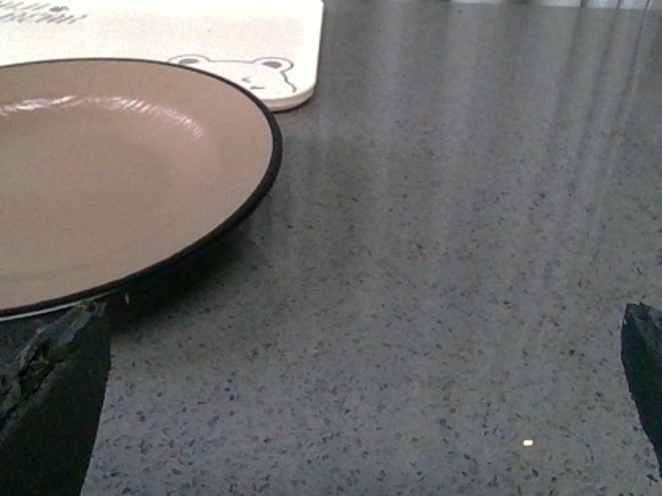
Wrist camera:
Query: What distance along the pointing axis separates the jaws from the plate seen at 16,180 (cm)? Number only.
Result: 20.6
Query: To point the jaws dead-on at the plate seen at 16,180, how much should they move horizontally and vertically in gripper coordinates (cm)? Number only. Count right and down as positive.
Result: -15.6, 9.4
